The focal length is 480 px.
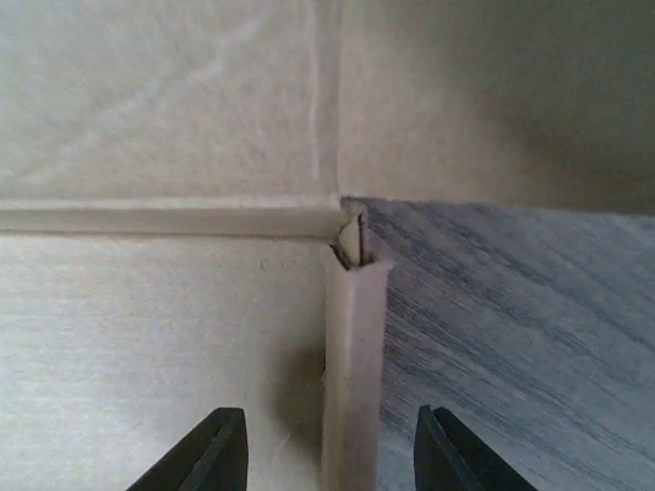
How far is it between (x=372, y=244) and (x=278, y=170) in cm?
2.7

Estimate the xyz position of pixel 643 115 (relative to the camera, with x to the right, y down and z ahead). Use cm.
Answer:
(6.9, -2.8, 10.5)

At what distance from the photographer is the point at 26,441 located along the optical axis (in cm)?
10.9

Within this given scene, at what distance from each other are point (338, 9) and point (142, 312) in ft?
0.260

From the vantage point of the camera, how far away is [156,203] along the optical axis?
105 mm

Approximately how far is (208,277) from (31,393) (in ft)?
0.165

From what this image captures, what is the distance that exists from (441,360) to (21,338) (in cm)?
9.7

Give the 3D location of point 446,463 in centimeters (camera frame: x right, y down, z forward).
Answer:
(1.8, 3.4, 7.3)

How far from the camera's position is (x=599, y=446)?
0.378 feet

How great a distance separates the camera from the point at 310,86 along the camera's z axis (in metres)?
0.105

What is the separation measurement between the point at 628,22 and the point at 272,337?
102 millimetres

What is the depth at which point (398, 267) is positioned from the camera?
4.32 inches

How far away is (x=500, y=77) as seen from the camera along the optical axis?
0.105 meters

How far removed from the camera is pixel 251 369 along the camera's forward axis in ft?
0.354

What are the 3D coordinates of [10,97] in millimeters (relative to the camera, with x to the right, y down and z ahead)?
(-70, -33, 104)

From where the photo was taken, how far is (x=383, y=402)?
0.370 feet

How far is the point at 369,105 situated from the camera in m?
0.105
